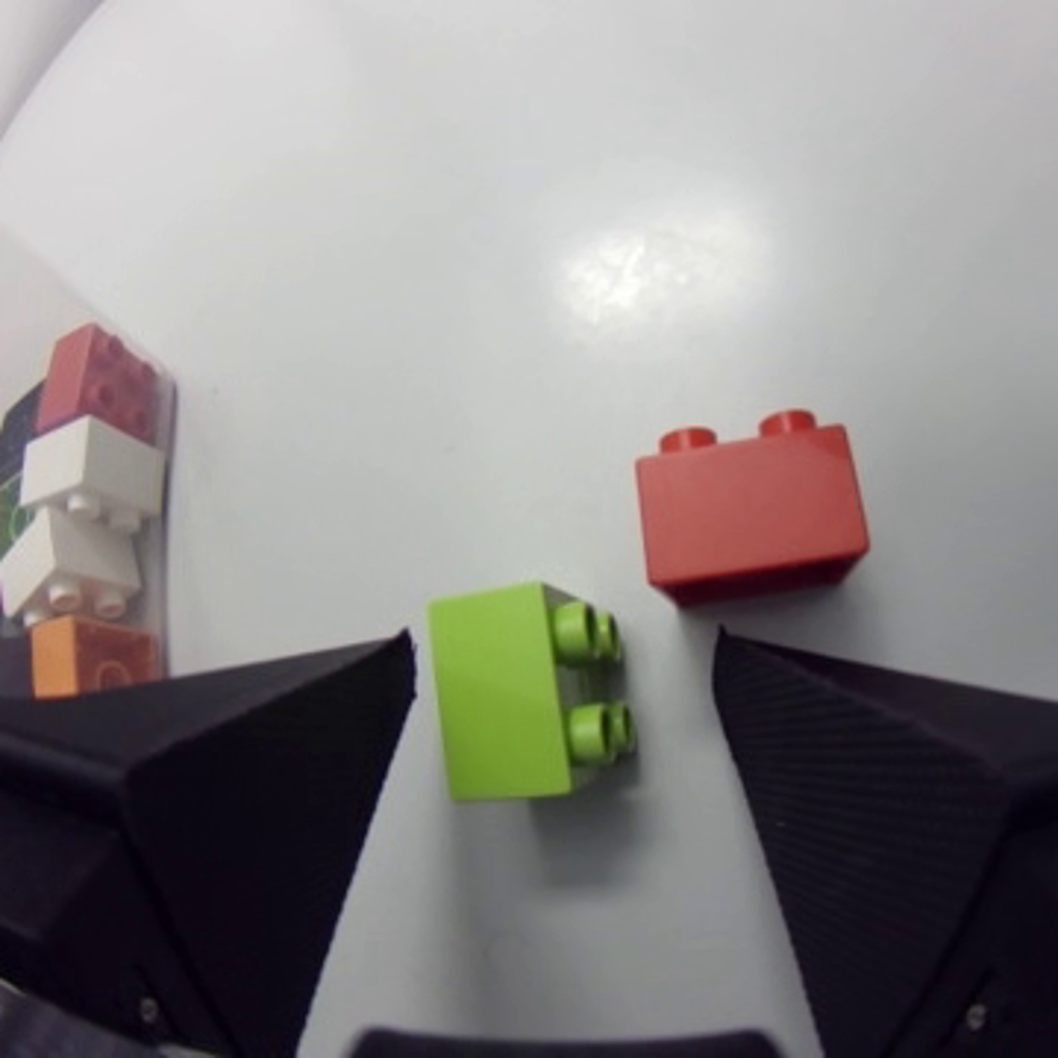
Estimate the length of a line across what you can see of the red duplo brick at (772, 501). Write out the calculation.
Physical span ~ 3.1 cm
Edge pixels: (643, 523), (860, 487)
Apparent span = sqrt((860 - 643)**2 + (523 - 487)**2) = 220 px
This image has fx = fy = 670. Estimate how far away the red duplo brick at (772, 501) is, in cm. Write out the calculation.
Depth = focal length * physical span / apparent span = 670 * 3.1 / 220 = 9.4 cm
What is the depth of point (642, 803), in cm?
10.9
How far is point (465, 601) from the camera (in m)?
0.096
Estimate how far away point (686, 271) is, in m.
0.137
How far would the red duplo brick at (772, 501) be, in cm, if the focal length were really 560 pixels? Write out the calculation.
Depth = focal length * physical span / apparent span = 560 * 3.1 / 220 = 7.9 cm
